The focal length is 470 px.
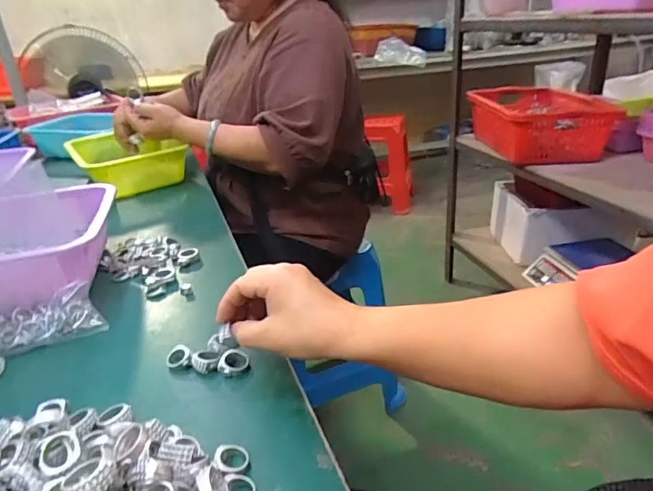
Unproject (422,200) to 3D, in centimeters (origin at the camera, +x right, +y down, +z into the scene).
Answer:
(50.1, -23.5, 245.4)

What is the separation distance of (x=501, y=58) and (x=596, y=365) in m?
2.130

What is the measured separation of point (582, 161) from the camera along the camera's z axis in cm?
121.4

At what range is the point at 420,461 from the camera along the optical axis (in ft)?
3.720

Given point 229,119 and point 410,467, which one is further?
point 410,467

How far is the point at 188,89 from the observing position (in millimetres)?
1156

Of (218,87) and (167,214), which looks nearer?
(167,214)

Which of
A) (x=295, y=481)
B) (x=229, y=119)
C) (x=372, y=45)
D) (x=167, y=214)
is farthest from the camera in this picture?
(x=372, y=45)

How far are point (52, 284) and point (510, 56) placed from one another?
2.216 meters

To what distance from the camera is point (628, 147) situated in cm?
120.4

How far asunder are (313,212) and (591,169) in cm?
71.0

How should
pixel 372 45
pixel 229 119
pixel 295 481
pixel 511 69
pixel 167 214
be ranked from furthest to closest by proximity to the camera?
pixel 372 45 > pixel 511 69 > pixel 229 119 > pixel 167 214 > pixel 295 481

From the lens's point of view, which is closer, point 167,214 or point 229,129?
point 167,214

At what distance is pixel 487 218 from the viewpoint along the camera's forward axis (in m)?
2.306

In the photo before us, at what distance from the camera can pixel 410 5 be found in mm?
2195

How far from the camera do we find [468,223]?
7.590 feet

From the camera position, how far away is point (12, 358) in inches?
17.83

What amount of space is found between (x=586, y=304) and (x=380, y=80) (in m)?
2.214

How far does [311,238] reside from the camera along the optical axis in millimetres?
958

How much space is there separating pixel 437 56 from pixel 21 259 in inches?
82.00

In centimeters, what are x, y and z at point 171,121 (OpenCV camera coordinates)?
(-28.1, -22.4, 85.2)

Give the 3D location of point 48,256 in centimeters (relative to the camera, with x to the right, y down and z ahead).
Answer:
(-28.0, 1.1, 47.4)

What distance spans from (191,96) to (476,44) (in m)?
1.425
